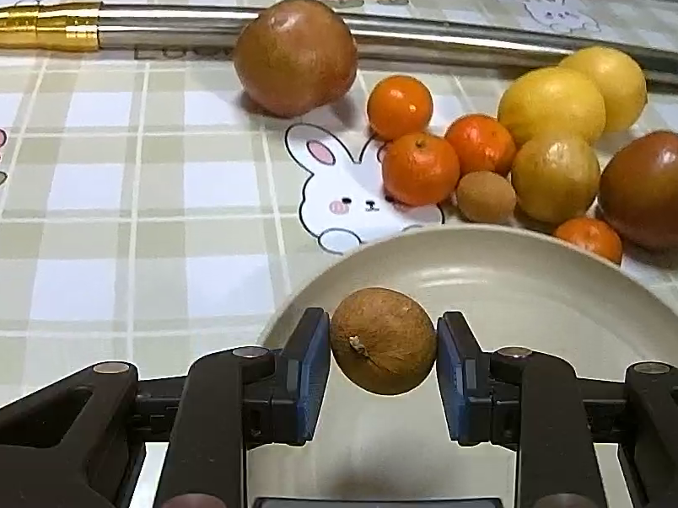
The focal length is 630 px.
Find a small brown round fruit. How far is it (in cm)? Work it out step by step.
Position in the image: (383, 340)
Edge pixels: (383, 288), (383, 395)
Size in the image = 395 - 288 = 107 px
True size ≈ 2.7 cm
Depth = focal length * true size / size in the image = 630 * 2.7 / 107 = 15.9 cm
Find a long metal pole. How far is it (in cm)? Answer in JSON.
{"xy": [476, 33], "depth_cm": 41.4}
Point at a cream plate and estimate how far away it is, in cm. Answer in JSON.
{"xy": [518, 281], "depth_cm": 27.0}
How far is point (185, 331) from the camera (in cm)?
23.4
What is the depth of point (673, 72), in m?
0.456
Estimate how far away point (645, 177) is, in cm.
29.8
